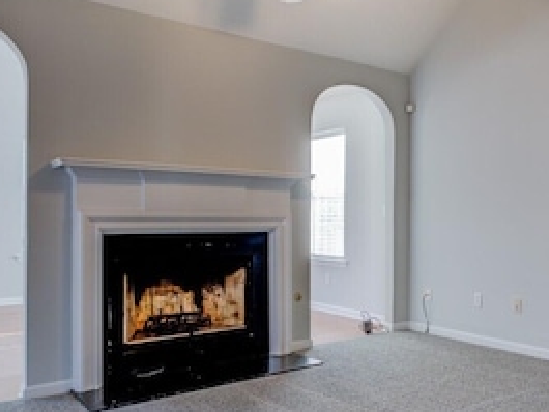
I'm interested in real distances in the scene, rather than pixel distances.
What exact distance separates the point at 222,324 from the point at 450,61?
3.11 metres

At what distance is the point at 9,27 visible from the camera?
162 inches

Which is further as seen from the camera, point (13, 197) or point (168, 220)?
point (13, 197)

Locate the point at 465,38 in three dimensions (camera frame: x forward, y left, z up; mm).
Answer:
(5161, -1751, 1524)

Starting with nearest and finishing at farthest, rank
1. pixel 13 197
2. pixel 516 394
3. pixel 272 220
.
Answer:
pixel 516 394
pixel 272 220
pixel 13 197

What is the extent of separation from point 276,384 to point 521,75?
10.3 feet

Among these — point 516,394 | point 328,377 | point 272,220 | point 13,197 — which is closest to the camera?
point 516,394

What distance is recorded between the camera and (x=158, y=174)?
439 cm

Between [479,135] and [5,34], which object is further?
[479,135]

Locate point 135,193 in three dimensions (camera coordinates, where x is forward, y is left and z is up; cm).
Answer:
(433, 89, 7)

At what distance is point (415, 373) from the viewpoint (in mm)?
4090

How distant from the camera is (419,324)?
555 centimetres

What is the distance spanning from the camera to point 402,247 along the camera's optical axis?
18.7ft

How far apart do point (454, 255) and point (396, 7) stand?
7.41ft

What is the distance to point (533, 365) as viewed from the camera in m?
4.12

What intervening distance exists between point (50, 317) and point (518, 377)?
3.19 metres

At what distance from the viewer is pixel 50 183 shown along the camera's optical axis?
420cm

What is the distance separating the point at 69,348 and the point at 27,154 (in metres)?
1.28

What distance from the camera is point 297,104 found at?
16.9ft

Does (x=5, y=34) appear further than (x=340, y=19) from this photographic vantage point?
No

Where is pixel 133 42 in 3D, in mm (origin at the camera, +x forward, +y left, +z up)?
(4484, 916, 1126)

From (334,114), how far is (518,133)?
3013 millimetres

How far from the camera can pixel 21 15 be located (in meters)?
4.15
